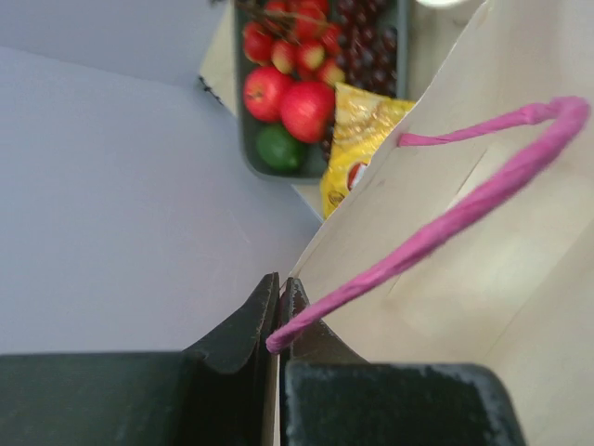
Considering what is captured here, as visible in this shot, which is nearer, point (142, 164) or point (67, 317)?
point (67, 317)

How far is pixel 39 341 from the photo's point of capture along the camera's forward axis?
0.872ft

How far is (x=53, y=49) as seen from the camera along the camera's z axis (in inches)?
19.81

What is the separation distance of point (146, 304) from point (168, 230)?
103 millimetres

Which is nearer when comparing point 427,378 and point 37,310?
point 427,378

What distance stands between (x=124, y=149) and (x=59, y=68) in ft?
0.568

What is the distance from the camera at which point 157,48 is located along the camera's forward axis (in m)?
0.592

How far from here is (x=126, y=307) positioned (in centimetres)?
32.2

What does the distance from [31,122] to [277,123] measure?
0.296 meters

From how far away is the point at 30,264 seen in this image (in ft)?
0.983

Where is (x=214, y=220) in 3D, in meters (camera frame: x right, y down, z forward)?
(-0.114, -0.007, 0.468)

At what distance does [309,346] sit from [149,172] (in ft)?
1.449

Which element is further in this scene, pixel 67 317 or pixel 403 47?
pixel 403 47

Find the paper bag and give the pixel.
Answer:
[483,176]

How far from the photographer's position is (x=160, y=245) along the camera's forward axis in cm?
39.1

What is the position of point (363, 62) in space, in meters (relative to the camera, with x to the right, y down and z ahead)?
(0.074, -0.201, 0.443)

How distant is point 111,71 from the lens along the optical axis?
57.3 centimetres

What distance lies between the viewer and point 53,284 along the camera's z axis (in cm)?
29.9
